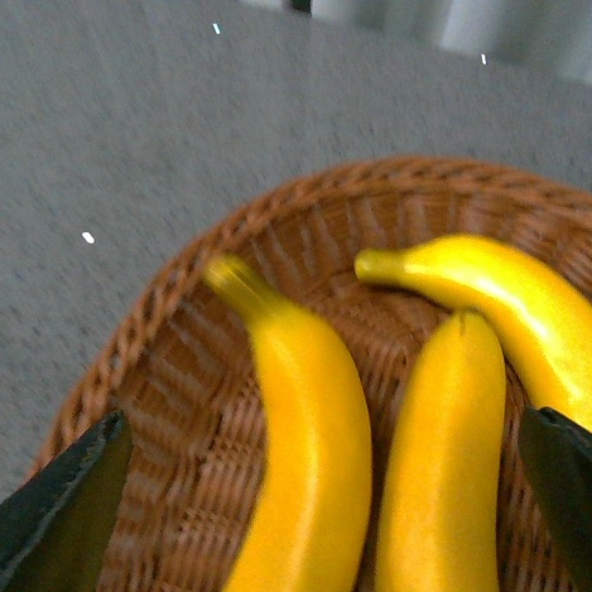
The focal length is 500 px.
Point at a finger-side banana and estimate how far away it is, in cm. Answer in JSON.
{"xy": [437, 552], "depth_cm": 17.3}
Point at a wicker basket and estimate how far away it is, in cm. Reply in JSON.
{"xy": [173, 365], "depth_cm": 21.5}
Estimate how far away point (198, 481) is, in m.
0.223
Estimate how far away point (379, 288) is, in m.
0.265
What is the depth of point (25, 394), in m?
0.254
